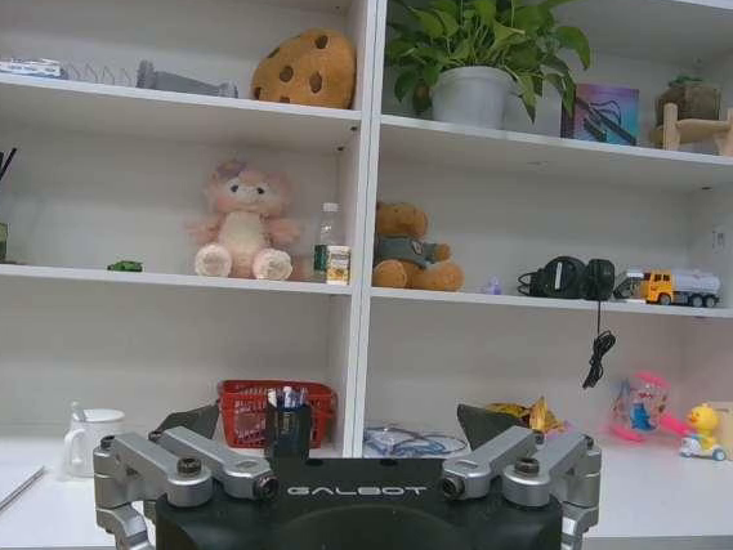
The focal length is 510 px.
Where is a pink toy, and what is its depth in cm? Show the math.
Pixel: (247, 197)
Edges: (207, 217), (297, 223)
Span in pixels = sqrt((297 - 207)**2 + (223 - 217)**2) = 90 px
Actual span ~ 19.2 cm
Distance from the camera = focal length * actual span / span in pixels = 510 * 19.2 / 90 = 108.8 cm
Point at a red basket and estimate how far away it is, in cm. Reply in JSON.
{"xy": [241, 397], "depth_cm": 101.9}
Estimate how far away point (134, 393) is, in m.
1.163
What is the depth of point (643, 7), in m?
1.123
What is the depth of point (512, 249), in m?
1.306
